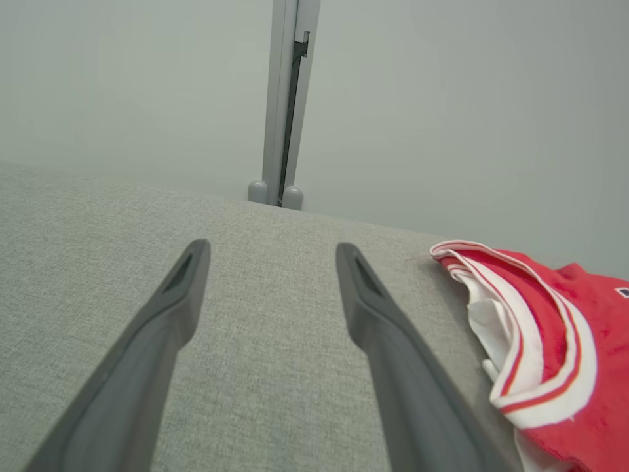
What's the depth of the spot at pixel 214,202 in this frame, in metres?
0.322m or so.
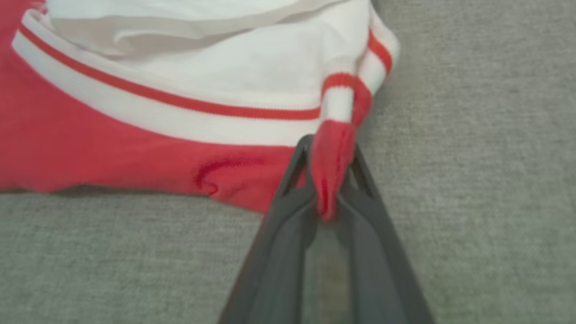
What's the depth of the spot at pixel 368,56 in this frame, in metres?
0.103m or so.
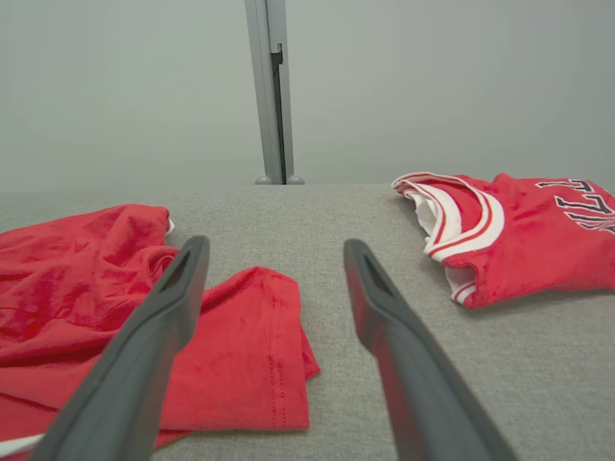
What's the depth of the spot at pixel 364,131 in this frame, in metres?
0.665m or so.
